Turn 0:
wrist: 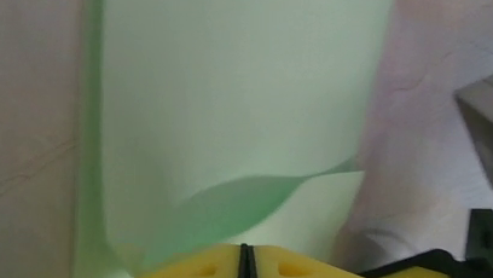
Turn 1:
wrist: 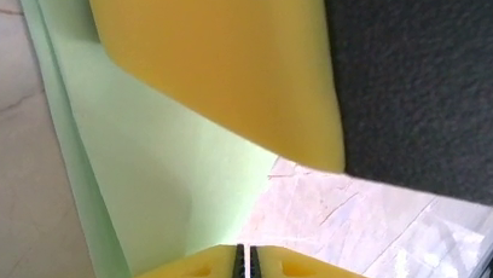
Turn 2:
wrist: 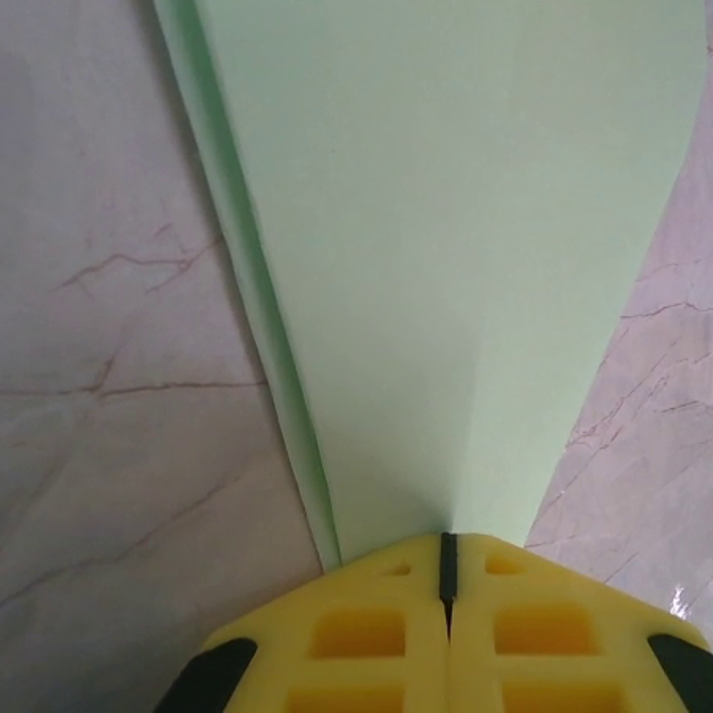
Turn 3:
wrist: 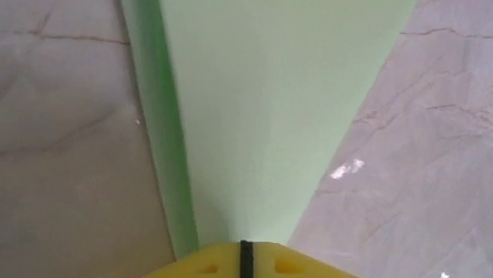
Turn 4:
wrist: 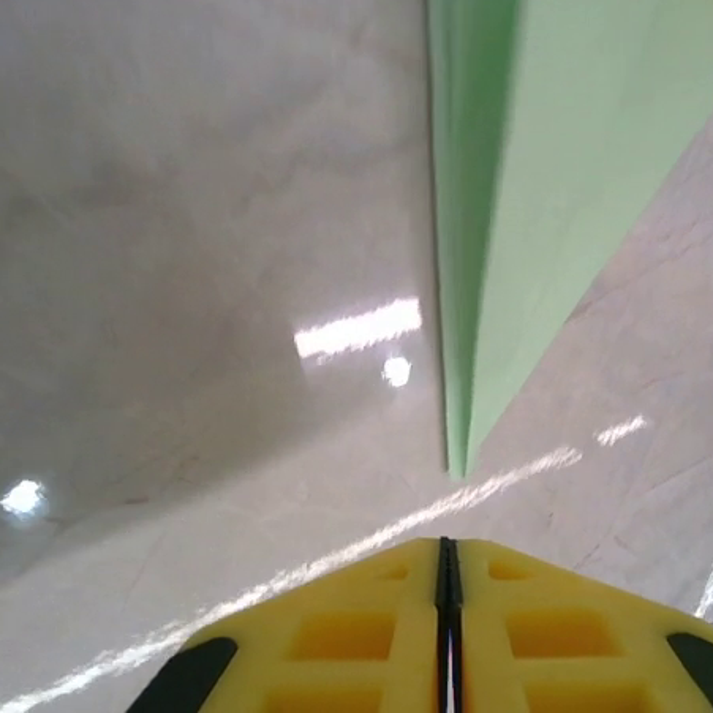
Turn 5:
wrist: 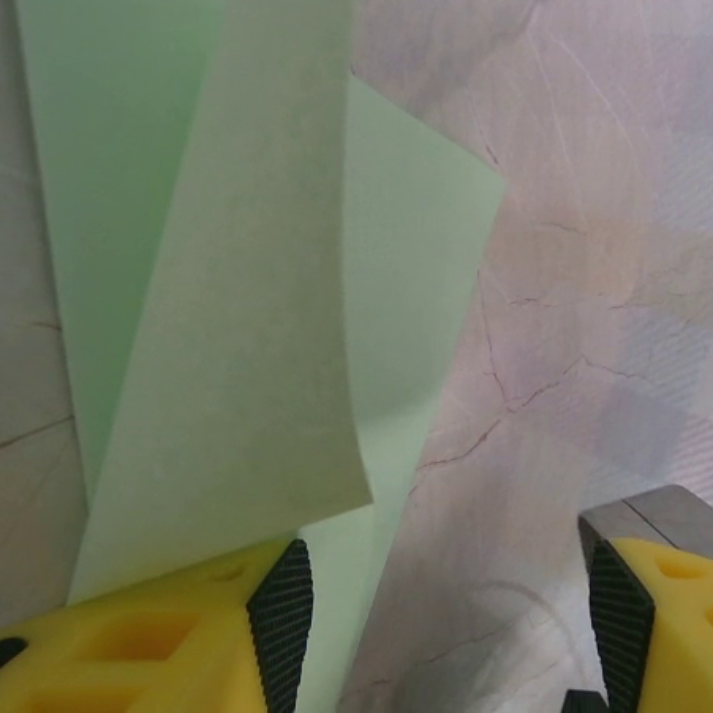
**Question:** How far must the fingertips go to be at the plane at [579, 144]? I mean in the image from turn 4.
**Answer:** The distance from the fingertips to the plane at [579, 144] is 3 inches.

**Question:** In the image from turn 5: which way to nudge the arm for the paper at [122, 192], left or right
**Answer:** To bring the tool in line with the paper at [122, 192], nudge it left.

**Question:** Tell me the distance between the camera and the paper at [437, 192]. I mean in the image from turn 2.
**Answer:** The image puts the paper at [437, 192] at a depth of 3 inches.

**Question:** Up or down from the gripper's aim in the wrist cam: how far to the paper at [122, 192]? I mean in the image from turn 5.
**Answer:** In the gripper frame, the vertical correction needed to align with the paper at [122, 192] is 2 inches up.

